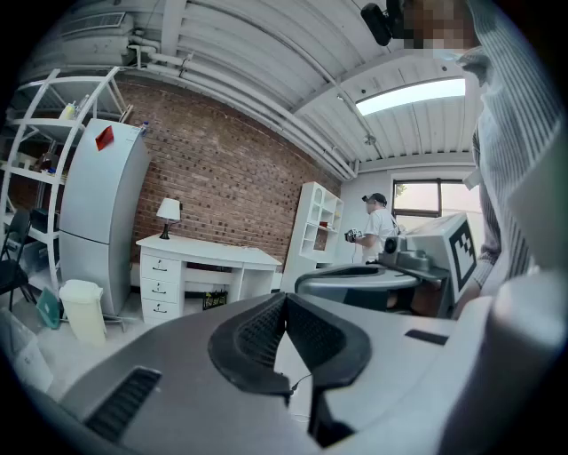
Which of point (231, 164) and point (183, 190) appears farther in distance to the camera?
point (231, 164)

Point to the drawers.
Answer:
(161, 287)

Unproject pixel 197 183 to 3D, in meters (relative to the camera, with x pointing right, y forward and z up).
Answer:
(-1.015, 1.370, 0.494)

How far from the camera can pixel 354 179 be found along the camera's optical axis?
2864 millimetres

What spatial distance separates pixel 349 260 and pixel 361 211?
1.052 metres

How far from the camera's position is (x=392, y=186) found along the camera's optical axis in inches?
89.74

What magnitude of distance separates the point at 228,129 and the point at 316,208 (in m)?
1.738

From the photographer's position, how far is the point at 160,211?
2.997 feet

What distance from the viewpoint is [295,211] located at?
89.84 inches

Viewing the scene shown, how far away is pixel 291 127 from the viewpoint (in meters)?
1.731

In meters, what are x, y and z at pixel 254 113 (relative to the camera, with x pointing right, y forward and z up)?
(-0.413, 1.496, 1.539)

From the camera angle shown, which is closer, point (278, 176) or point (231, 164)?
point (231, 164)

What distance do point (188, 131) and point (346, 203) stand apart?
123.43 inches

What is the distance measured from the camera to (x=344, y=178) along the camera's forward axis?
288.0 centimetres

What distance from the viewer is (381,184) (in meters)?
2.391

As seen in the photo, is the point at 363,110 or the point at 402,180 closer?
the point at 363,110

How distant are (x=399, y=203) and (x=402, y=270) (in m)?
3.211

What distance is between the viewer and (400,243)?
5.07 inches
